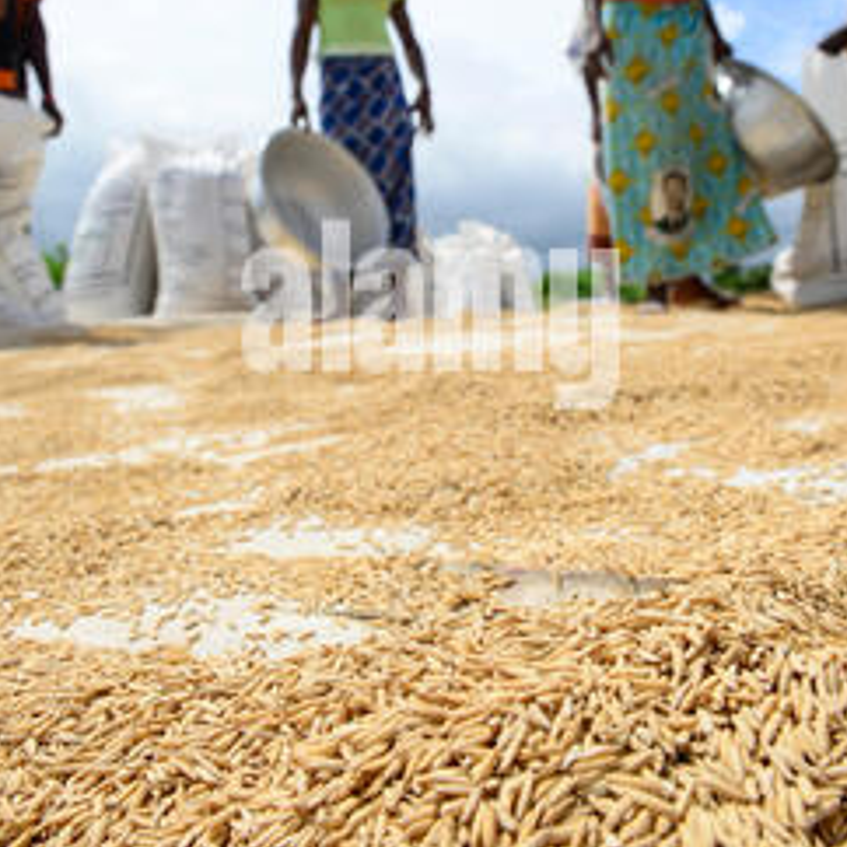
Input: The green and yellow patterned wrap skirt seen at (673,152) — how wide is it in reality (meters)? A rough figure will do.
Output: 0.41 m
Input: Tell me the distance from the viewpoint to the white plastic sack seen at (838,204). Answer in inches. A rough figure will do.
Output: 153 in
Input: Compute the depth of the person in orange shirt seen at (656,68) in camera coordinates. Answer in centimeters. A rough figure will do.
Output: 362 cm
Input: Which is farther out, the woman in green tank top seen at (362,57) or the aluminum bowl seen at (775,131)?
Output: the woman in green tank top
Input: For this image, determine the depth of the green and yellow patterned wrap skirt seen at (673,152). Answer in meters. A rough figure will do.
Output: 3.67 m
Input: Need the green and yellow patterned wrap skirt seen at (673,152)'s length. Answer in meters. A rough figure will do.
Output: 0.86 m
